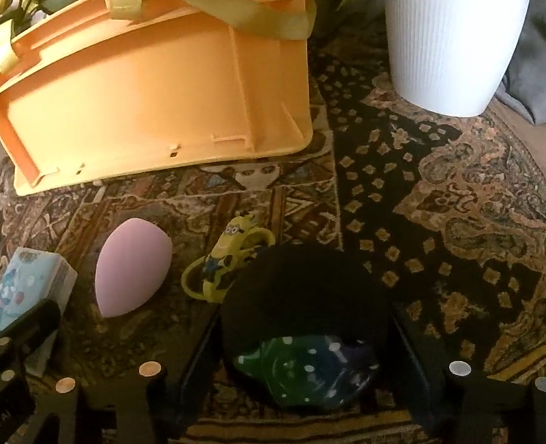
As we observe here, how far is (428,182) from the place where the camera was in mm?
187

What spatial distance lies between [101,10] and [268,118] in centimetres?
13.0

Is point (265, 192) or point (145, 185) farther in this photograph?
point (145, 185)

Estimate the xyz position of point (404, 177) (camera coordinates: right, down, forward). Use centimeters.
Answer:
(8.7, -3.0, 19.2)

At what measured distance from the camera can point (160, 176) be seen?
224 millimetres

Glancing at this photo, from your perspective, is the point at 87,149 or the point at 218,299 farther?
the point at 87,149

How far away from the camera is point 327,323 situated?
3.16 inches

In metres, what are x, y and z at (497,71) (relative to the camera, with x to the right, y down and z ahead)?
(0.194, -0.136, 0.196)

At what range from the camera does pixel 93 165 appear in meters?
0.223

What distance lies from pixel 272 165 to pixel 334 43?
248 mm

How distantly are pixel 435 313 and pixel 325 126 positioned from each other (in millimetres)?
166

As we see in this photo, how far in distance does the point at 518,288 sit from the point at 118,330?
8.70 inches

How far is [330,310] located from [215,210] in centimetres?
12.5

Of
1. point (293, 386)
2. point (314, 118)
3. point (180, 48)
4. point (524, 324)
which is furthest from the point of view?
point (314, 118)

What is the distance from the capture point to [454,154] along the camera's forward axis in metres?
0.204

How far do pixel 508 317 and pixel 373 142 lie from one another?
155 mm

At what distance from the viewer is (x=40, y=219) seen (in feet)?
0.710

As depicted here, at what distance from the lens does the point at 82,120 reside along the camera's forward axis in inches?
7.57

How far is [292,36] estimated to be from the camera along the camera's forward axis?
16.1 centimetres

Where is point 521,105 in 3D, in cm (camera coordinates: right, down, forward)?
(26.7, -13.1, 24.0)

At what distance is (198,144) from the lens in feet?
0.702

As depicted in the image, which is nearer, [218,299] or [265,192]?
[218,299]

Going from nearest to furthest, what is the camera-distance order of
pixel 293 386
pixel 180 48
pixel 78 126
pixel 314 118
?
pixel 293 386
pixel 180 48
pixel 78 126
pixel 314 118
